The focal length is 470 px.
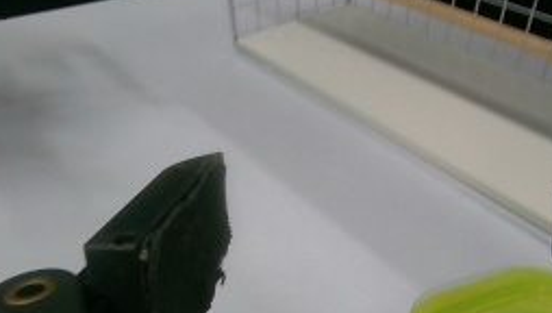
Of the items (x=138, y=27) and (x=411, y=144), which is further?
(x=138, y=27)

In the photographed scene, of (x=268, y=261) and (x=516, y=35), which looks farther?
(x=516, y=35)

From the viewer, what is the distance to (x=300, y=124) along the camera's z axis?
14.55 inches

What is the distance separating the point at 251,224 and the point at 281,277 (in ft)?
0.145

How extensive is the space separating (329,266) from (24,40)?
0.414 metres

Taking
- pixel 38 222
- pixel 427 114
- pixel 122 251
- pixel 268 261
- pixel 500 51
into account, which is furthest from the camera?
pixel 500 51

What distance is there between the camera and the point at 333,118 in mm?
375

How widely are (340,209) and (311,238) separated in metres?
0.029

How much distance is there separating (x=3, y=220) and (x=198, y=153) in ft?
0.398

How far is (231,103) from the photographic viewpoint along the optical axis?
39.9 cm

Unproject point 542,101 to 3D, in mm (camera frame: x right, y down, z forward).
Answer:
(215, -45, 355)

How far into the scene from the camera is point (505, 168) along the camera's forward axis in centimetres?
29.3

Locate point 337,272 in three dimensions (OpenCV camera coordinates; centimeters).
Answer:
(3.4, 6.3, 25.4)

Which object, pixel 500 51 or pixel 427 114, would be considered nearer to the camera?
pixel 427 114

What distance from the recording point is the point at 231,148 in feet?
1.147

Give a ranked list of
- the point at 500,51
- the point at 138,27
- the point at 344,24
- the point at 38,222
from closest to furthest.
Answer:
the point at 38,222 < the point at 500,51 < the point at 344,24 < the point at 138,27

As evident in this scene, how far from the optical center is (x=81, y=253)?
0.277 m

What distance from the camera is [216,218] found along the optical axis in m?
0.093

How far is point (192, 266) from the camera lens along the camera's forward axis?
0.271 ft

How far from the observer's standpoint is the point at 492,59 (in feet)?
1.370

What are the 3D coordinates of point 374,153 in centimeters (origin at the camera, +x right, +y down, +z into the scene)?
(7.2, -0.2, 33.7)

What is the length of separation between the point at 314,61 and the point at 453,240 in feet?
0.710

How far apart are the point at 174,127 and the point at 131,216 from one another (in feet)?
0.997
